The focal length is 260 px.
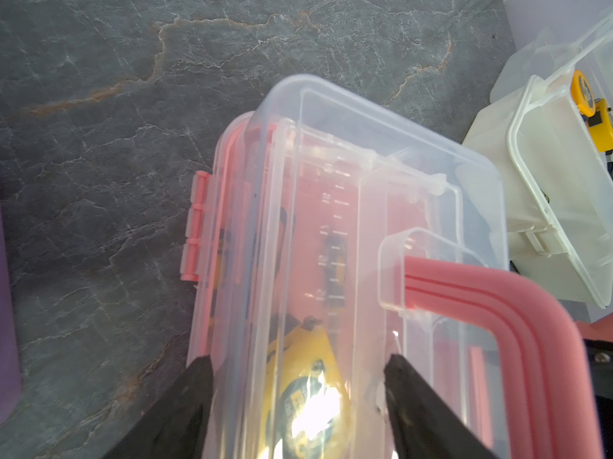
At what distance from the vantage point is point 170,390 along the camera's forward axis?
0.07 meters

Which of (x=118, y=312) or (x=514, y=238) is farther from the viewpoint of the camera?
(x=514, y=238)

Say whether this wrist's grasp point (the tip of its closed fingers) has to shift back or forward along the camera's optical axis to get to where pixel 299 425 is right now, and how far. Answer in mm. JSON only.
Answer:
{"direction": "forward", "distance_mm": 40}

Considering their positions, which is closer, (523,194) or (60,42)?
(60,42)

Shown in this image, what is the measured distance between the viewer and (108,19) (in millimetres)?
171

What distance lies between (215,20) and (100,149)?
139 millimetres

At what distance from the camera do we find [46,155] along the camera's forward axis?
0.15m

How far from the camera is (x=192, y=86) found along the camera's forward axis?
0.19m

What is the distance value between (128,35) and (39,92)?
0.227ft

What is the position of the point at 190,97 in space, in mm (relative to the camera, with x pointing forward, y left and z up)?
(192, 90, 95)

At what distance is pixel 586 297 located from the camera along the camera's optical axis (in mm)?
350

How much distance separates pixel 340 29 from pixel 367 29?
1.67 inches

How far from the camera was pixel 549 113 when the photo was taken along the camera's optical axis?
325mm

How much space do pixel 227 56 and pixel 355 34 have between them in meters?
0.16

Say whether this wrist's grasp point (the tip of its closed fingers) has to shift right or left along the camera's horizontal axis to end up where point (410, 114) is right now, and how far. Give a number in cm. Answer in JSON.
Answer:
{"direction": "right", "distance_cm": 13.2}

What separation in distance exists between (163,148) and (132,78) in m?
0.05

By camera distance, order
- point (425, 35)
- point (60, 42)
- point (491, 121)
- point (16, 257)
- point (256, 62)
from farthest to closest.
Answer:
point (425, 35) → point (491, 121) → point (256, 62) → point (60, 42) → point (16, 257)

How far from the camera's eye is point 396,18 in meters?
0.33

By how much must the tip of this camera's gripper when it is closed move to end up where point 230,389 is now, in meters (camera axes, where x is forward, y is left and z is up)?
(0.011, 0.027, -0.013)

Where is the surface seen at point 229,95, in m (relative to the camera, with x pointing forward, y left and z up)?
(0.209, 0.064, 0.104)

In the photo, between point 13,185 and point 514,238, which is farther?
point 514,238

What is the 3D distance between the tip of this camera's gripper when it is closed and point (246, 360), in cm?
2.1

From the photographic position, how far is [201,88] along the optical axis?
0.648 feet

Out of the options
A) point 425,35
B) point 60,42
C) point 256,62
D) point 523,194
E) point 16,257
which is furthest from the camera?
point 425,35

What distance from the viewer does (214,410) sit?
10.8cm

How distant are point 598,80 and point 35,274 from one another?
24.10 inches

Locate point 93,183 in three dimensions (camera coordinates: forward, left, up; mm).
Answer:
(157, 136, 28)
